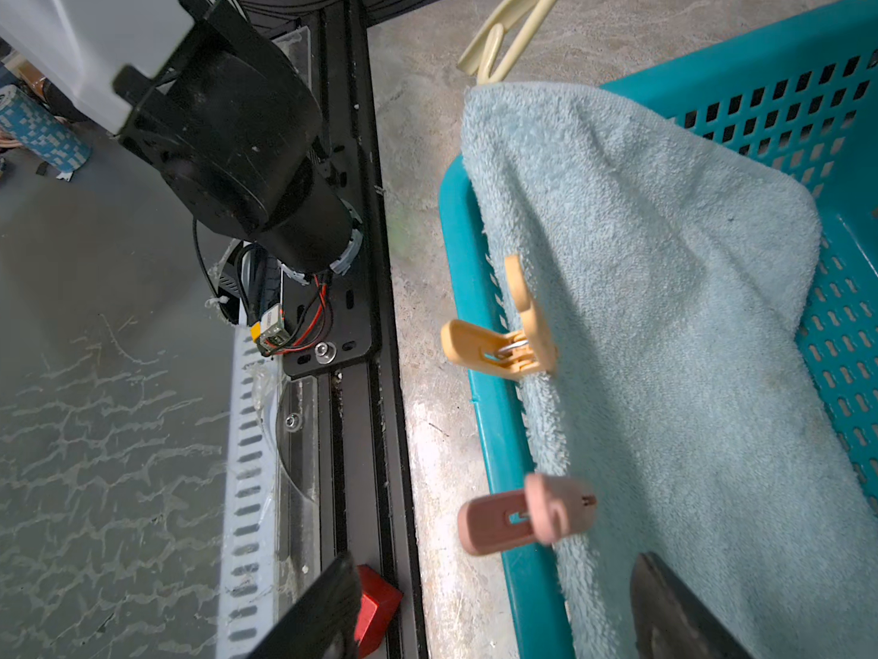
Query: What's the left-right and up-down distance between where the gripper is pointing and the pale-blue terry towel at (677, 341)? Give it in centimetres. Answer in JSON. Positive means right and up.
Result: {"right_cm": 9.0, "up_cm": 0.5}
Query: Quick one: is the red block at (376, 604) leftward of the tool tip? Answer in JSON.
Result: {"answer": true}
